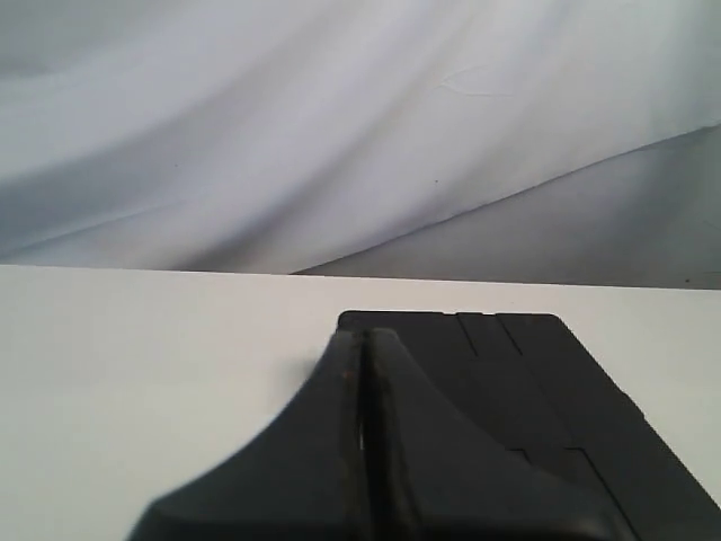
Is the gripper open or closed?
It looks closed.
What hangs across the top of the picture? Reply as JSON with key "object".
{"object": "white sheet"}
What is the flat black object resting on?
It is resting on a white table.
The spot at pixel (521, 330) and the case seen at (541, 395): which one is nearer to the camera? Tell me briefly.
The case seen at (541, 395), it seems.
